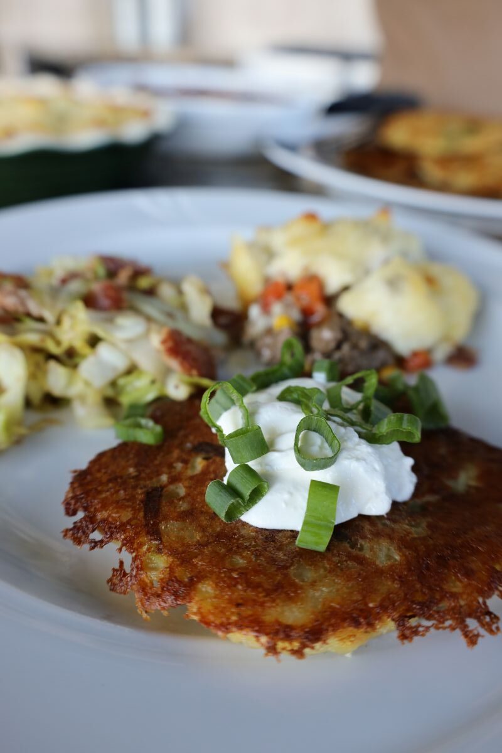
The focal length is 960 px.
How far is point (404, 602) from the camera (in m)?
0.22
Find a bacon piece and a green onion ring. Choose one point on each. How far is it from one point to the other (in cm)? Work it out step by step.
Bacon piece: pixel (187, 354), depth: about 29.3 cm
Green onion ring: pixel (319, 516), depth: about 22.2 cm
Offset in the image plane: about 5.3 cm
Depth offset = 29.3 - 22.2 = 7.1 cm
Total distance = sqrt(offset in the image plane^2 + depth offset^2) = sqrt(5.3^2 + 7.1^2) = 8.9 cm
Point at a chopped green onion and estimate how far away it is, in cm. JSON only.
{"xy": [417, 398], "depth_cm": 27.7}
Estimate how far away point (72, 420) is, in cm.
28.5
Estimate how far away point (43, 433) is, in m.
0.28
